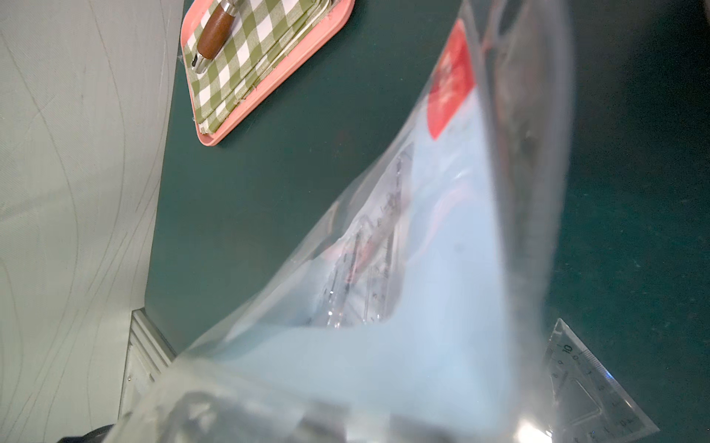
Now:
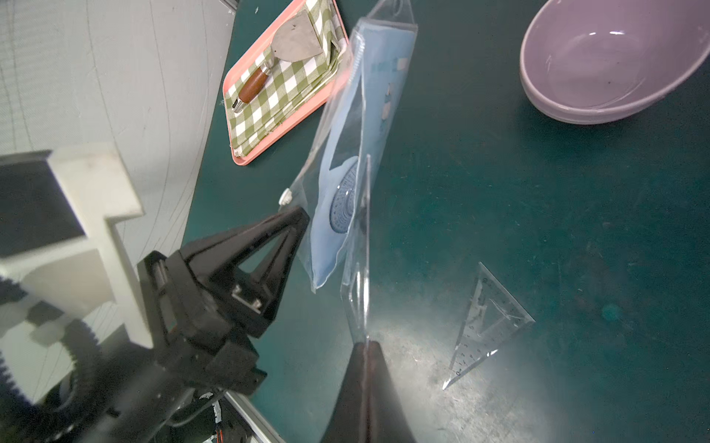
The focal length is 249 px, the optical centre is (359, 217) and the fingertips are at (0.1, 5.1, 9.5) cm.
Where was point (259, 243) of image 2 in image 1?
out of view
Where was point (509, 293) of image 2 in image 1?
[612, 376]
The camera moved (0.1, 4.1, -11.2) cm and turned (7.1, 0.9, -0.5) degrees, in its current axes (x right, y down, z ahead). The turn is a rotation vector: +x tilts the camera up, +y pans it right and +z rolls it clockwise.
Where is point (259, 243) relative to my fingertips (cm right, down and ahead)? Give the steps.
Same point in image 1: out of view, so can't triangulate
Depth: about 15.7 cm
Right of the camera: about -6.4 cm
Down from the camera: about 1.5 cm
Offset = (right, down, depth) - fingertips = (-6.4, 1.5, 15.7) - (0.1, 5.1, 9.5) = (-6.5, -3.6, 6.2) cm
Would closing now pinch that exact spot? no
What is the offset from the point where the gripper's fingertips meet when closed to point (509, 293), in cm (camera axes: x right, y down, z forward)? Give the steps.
Same point in image 1: (612, 376)
Lens distortion: small
Corrected for the turn = (612, 376) rotated by (-7.1, -0.9, 0.5) degrees = (626, 423)
Shift in y = 423 - 293 = 130 px
Pixels from centre = 423 - 217 = 206 px
Depth = (focal length * move down - pixels from centre * move ahead) / shift = (249 * 4.1 - 206 * (-11.2)) / 130 = (1020.9 - (-2307.2)) / 130 = 3328.1 / 130 = 25.6 cm
Right of the camera: about 15.4 cm
Down from the camera: about 7.3 cm
Offset = (right, down, depth) - fingertips = (15.4, 7.3, 25.6) - (0.1, 5.1, 9.5) = (15.3, 2.2, 16.1) cm
Would closing now pinch that exact spot? no
